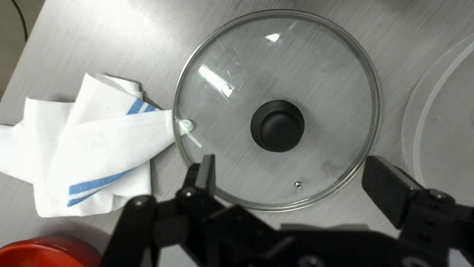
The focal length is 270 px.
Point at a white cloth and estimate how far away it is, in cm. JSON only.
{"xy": [81, 145], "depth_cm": 29.7}
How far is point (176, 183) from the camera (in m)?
0.362
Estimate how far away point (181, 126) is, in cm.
33.0
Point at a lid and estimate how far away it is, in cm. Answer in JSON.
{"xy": [289, 132], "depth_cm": 27.8}
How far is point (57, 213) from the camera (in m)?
0.326
